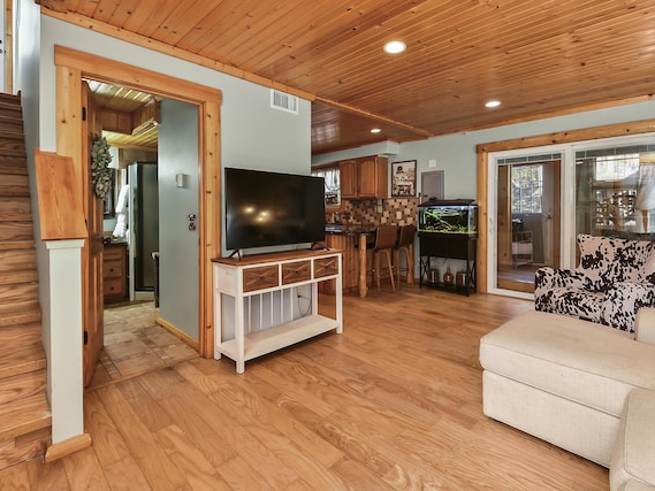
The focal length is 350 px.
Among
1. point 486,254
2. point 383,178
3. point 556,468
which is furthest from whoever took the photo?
point 383,178

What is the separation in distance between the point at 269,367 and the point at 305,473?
1.14m

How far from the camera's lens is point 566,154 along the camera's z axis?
443cm

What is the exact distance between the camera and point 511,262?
199 inches

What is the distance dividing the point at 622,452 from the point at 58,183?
2.51 m

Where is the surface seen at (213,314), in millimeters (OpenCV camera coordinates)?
(-921, 557, 2764)

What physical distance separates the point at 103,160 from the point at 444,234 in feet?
14.0

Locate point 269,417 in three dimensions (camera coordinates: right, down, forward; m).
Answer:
(-0.33, 0.97, 1.94)

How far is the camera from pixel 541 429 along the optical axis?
176 centimetres

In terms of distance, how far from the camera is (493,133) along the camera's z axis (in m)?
4.97

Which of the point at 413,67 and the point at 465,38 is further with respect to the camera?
the point at 413,67

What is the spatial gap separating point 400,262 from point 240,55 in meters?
4.12

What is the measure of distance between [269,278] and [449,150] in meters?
4.00

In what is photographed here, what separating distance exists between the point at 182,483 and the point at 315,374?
3.87ft

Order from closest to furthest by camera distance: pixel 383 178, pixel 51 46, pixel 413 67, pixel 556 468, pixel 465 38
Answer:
pixel 556 468, pixel 51 46, pixel 465 38, pixel 413 67, pixel 383 178

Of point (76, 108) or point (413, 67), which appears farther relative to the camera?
point (413, 67)

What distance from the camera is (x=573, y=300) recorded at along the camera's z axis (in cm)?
307

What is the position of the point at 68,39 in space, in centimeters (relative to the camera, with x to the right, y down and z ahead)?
(-159, -126, 207)

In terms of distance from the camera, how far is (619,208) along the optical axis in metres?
4.16

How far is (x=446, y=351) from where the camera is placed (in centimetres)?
293

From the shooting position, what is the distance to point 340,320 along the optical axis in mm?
3331

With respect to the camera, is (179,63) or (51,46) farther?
(179,63)

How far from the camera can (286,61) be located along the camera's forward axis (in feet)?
9.13
